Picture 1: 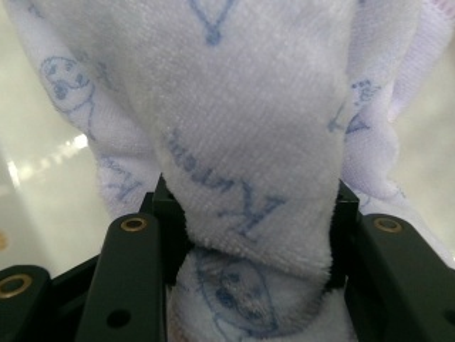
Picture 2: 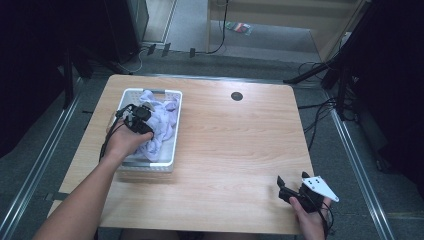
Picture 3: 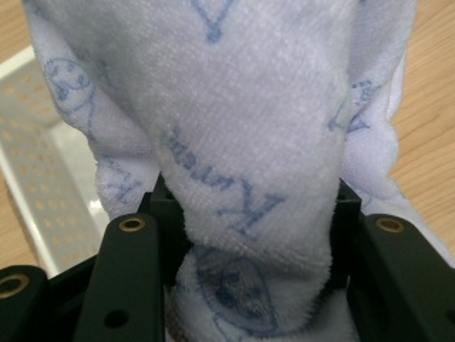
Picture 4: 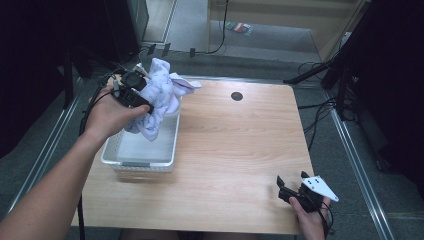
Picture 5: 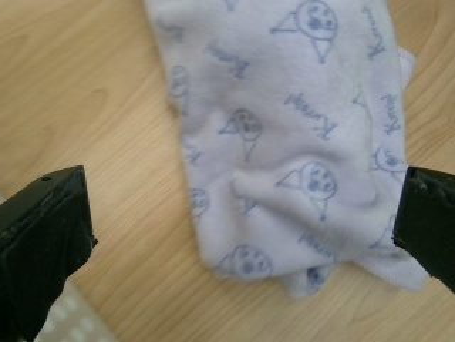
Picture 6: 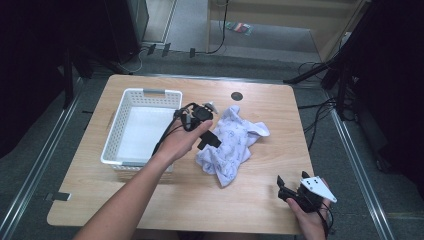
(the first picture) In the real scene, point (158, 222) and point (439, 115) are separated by 4.8 in, point to point.
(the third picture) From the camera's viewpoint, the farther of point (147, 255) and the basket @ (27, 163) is the basket @ (27, 163).
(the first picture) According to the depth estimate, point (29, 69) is 5.1 in from the camera.
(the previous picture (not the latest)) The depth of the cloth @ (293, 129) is 5.9 in.
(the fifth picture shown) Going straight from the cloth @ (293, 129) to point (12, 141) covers 6.8 in.
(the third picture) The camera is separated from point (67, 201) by 10.3 in.
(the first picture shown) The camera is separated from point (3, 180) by 5.1 in.
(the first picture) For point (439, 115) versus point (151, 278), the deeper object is point (439, 115).
